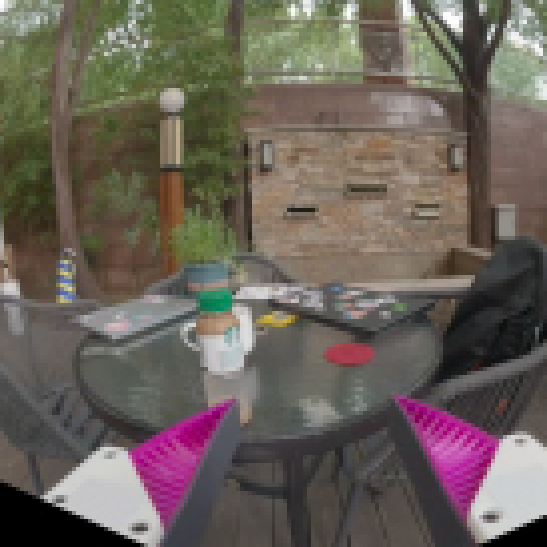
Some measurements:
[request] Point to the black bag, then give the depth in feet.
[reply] column 497, row 317, 2.1 feet
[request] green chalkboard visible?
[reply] nope
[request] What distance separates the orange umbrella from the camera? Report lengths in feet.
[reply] I don't see any orange umbrella in this image.
